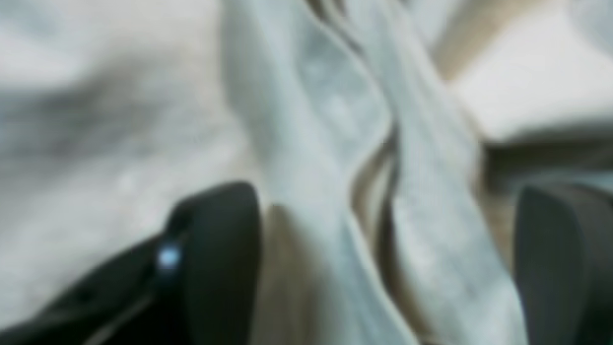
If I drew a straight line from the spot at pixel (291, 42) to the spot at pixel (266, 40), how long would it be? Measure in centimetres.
0.7 centimetres
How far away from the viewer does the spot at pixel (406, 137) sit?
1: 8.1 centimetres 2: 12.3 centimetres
2: 12.3 centimetres
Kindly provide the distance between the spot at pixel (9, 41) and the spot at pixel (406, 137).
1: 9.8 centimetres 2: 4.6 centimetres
1: 9.8 centimetres
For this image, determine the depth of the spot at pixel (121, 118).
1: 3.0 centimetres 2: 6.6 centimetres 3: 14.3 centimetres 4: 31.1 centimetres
3: 14.3 centimetres
